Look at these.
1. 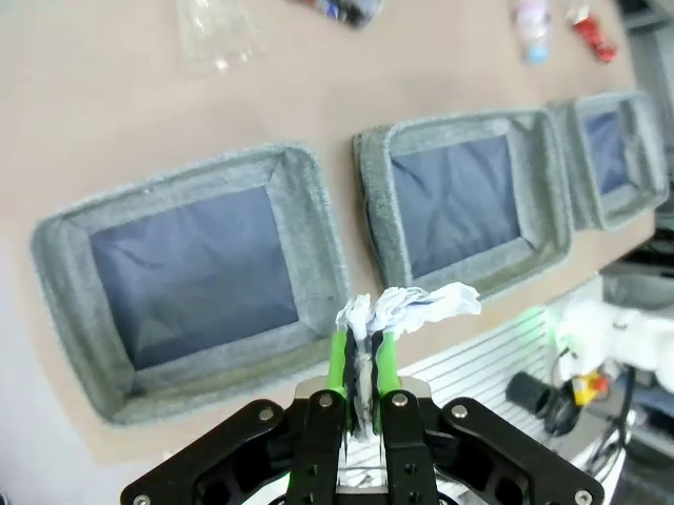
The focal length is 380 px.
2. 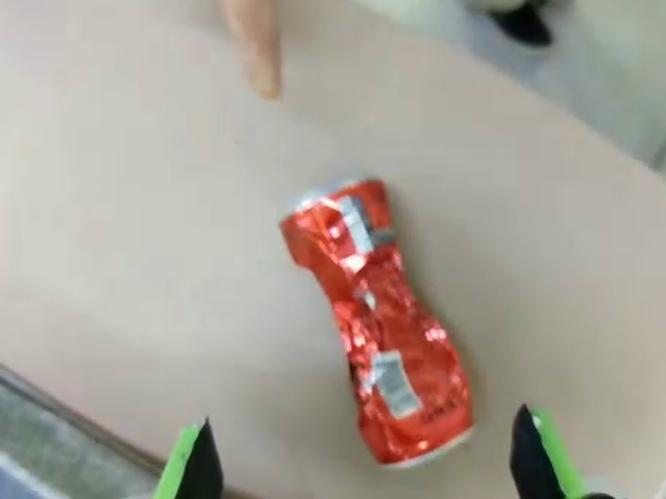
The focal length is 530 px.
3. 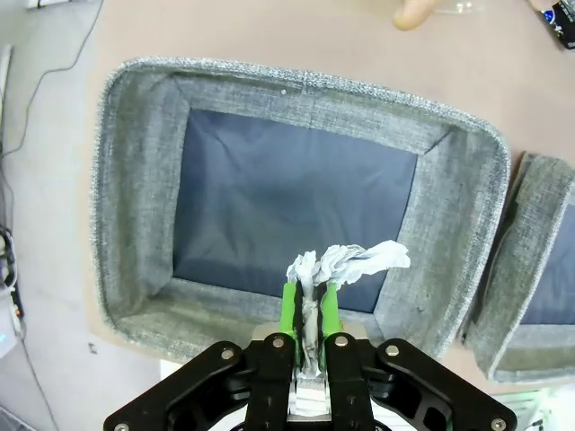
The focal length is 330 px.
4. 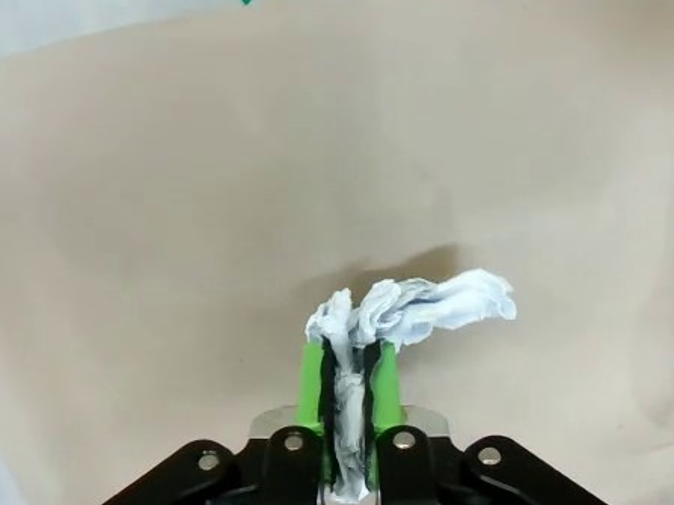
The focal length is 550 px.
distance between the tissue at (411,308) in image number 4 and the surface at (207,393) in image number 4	2.9 in
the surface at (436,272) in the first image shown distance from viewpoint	19.5 in
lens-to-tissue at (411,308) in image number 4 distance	5.9 in
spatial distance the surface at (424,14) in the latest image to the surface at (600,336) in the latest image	4.9 in
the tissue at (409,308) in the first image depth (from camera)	5.8 in
